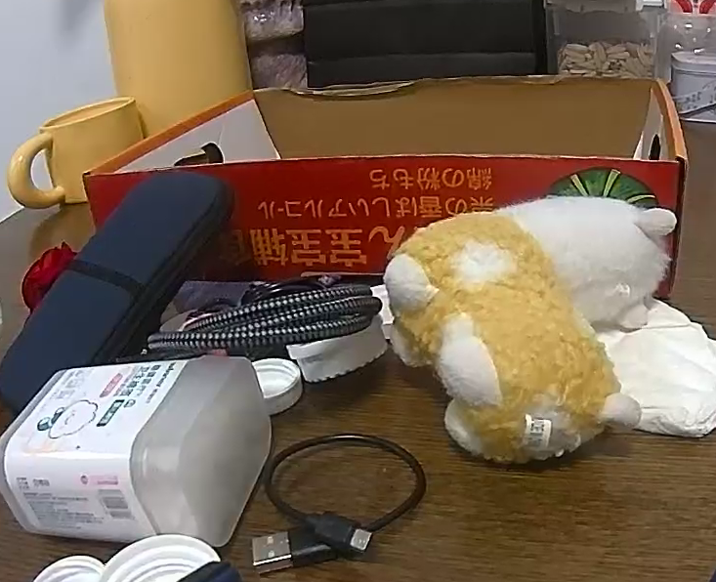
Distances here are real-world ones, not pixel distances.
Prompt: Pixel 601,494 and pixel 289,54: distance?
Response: around 27.4 inches

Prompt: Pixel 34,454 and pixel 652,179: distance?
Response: around 10.6 inches

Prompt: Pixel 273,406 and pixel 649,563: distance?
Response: around 6.1 inches

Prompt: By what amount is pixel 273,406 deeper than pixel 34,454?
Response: around 2.7 inches

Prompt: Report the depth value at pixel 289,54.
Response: around 31.8 inches

